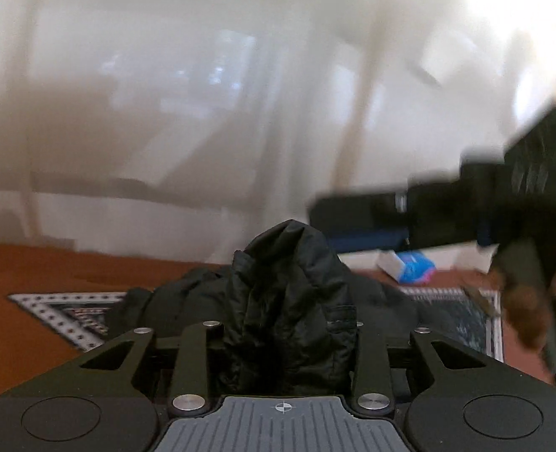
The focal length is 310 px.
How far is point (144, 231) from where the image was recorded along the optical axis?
1.744 feet

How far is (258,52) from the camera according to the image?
0.44 meters

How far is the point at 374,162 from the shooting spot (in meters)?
0.62

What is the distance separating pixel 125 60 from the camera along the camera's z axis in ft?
1.25

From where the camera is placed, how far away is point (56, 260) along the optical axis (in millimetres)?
438

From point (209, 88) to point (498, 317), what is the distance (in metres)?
0.87

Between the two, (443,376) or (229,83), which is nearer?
(443,376)

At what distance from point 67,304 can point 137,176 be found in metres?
0.24

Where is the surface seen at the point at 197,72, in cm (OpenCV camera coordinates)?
(-12.2, -23.7, 43.1)

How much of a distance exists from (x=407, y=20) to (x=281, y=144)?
36.0cm

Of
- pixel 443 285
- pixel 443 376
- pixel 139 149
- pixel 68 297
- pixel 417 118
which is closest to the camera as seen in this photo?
pixel 443 376

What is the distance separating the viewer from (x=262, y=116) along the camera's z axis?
0.50m

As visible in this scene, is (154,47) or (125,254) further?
(125,254)

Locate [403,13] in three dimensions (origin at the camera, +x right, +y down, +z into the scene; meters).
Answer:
(0.236, -0.409, 0.464)

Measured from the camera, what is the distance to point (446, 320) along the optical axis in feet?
1.98

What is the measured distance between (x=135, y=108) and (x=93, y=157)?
0.10m

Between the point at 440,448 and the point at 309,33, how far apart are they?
1.784 ft

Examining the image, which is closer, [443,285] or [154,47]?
[154,47]

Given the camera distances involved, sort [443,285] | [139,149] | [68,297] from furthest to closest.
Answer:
1. [443,285]
2. [139,149]
3. [68,297]

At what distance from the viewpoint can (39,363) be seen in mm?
261

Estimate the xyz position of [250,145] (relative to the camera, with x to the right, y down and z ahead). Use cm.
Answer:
(-4.6, -13.6, 52.2)

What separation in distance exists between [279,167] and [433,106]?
371mm

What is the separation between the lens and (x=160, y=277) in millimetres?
495
